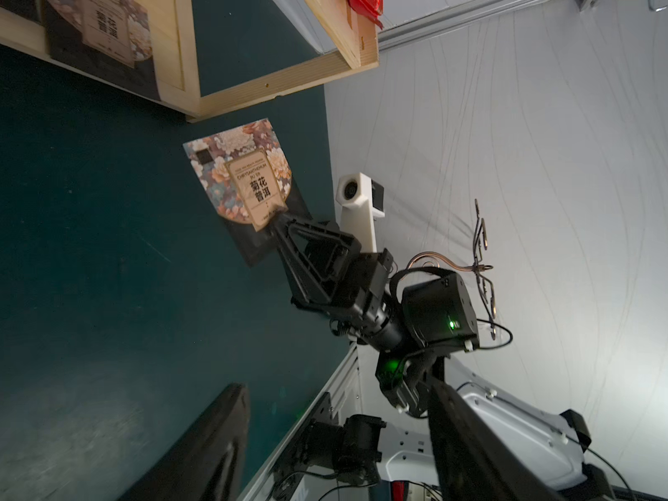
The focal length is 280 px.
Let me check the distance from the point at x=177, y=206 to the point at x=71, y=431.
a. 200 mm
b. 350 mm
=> a
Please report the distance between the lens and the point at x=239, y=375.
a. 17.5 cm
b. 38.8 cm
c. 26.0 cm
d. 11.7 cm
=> b
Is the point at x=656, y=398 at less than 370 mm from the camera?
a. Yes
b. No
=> b
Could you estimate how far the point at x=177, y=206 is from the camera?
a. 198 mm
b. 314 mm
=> b
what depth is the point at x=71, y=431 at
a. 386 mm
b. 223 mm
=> b
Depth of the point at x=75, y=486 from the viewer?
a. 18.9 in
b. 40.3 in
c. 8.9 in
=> c
